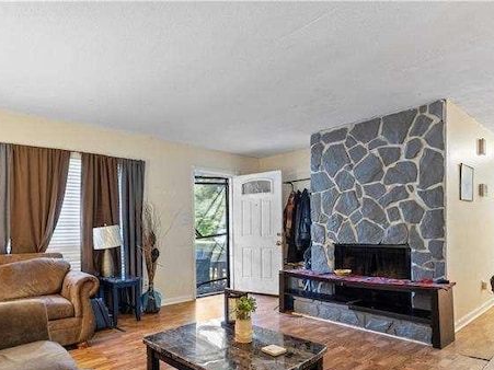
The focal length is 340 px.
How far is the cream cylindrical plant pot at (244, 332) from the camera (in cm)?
195.1
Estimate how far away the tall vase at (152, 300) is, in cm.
432.4
